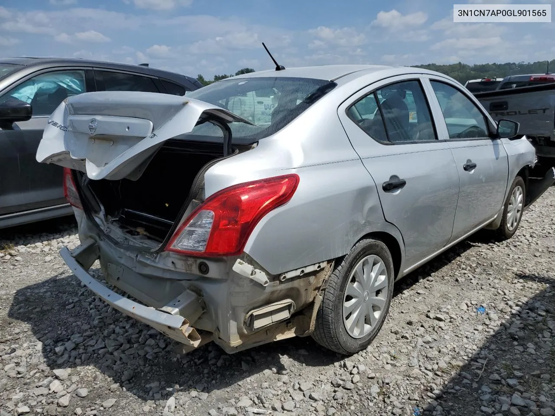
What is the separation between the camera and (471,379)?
2.53m

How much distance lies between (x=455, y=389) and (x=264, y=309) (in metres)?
1.19

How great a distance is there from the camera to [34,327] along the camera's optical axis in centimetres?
308

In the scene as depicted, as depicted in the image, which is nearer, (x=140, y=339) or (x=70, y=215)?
(x=140, y=339)

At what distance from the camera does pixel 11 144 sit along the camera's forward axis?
4.14 meters

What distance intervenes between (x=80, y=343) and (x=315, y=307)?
1.58 m

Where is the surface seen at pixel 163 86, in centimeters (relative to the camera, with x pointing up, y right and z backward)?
(149, -139, -547)

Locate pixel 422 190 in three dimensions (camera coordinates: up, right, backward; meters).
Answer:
(0.11, 0.94, -2.90)

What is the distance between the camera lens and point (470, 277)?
12.7 feet

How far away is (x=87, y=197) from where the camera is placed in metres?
2.81

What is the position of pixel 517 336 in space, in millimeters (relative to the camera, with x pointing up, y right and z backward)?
(-845, 1575, -2945)

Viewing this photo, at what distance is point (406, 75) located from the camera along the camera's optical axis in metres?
3.16

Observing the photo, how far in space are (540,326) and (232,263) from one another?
233 cm

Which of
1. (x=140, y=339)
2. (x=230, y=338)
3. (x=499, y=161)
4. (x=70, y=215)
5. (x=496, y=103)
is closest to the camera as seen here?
(x=230, y=338)

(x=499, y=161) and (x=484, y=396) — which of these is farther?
(x=499, y=161)

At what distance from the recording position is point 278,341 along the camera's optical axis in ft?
9.41

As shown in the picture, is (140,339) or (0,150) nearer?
(140,339)

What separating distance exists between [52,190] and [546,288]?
4.57 m

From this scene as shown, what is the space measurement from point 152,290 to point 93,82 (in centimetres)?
333

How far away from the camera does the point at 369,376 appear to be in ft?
8.39

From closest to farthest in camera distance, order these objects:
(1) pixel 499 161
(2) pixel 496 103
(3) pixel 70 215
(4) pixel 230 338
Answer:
1. (4) pixel 230 338
2. (1) pixel 499 161
3. (3) pixel 70 215
4. (2) pixel 496 103

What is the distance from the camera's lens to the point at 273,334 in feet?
7.64

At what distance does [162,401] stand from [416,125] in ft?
7.80
